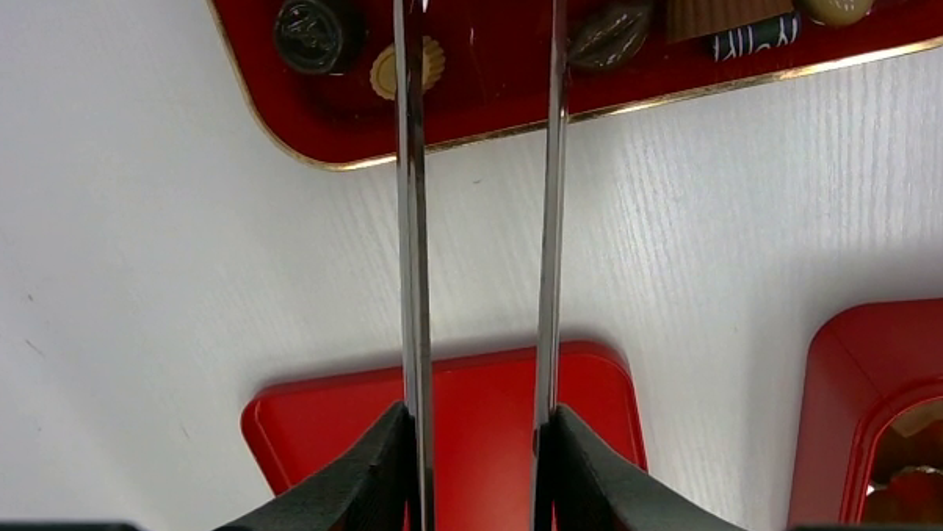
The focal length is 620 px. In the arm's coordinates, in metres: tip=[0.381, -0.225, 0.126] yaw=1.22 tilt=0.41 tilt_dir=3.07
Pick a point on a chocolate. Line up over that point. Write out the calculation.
Chocolate: pixel (611, 36)
Going straight down, the gripper lands at: (514, 261)
Offset right in the image ≈ 0.030 m
Offset up in the image ≈ 0.082 m
Image right, in the arm's axes = (cos(yaw), sin(yaw)) = (cos(1.22), sin(1.22)) = (0.344, 0.939)
Image up, in the arm's axes = (-sin(yaw), cos(yaw)) = (-0.939, 0.344)
Move = offset right × image right + offset up × image up = 0.030 × (0.344, 0.939) + 0.082 × (-0.939, 0.344) = (-0.067, 0.056) m
New position = tip + move = (0.381, -0.225) + (-0.067, 0.056) = (0.314, -0.169) m
Length of the move = √((-0.067)² + 0.056²) = 0.087 m
Already lined up (within 0.02 m)? 0.087 ≥ 0.02, so no
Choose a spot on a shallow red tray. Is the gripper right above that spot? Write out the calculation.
Shallow red tray: pixel (890, 357)
Going straight down, the gripper lands at: (514, 261)
Offset right in the image ≈ 0.131 m
Offset up in the image ≈ -0.015 m
Image right, in the arm's axes = (cos(yaw), sin(yaw)) = (cos(1.22), sin(1.22)) = (0.344, 0.939)
Image up, in the arm's axes = (-sin(yaw), cos(yaw)) = (-0.939, 0.344)
Move = offset right × image right + offset up × image up = 0.131 × (0.344, 0.939) + (-0.015) × (-0.939, 0.344) = (0.059, 0.118) m
New position = tip + move = (0.381, -0.225) + (0.059, 0.118) = (0.440, -0.107) m
Length of the move = √(0.059² + 0.118²) = 0.132 m
Lined up (within 0.02 m)? 0.132 ≥ 0.02, so no
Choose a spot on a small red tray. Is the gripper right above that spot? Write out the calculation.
Small red tray: pixel (298, 425)
Going straight down, the gripper lands at: (514, 261)
Offset right in the image ≈ -0.105 m
Offset up in the image ≈ -0.091 m
Image right, in the arm's axes = (cos(yaw), sin(yaw)) = (cos(1.22), sin(1.22)) = (0.344, 0.939)
Image up, in the arm's axes = (-sin(yaw), cos(yaw)) = (-0.939, 0.344)
Move = offset right × image right + offset up × image up = -0.105 × (0.344, 0.939) + (-0.091) × (-0.939, 0.344) = (0.049, -0.130) m
New position = tip + move = (0.381, -0.225) + (0.049, -0.130) = (0.430, -0.355) m
Length of the move = √(0.049² + (-0.130)²) = 0.139 m
Lined up (within 0.02 m)? 0.139 ≥ 0.02, so no
